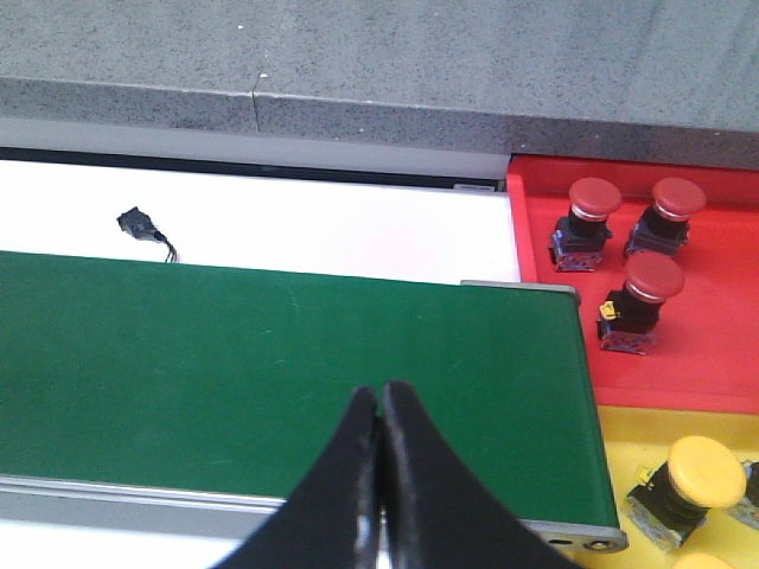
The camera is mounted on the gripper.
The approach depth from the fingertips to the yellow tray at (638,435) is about 22.7 centimeters.
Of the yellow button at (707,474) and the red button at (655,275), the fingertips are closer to the yellow button.
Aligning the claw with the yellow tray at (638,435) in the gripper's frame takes 16.7 centimeters to the right and 16.6 centimeters down.
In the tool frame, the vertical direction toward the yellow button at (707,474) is down.
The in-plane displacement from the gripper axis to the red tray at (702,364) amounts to 23.4 centimeters to the right and 14.5 centimeters down.
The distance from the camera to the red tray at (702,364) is 43.2 centimeters.
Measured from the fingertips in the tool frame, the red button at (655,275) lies 17.9 centimeters to the right, 6.8 centimeters down and 26.6 centimeters forward.
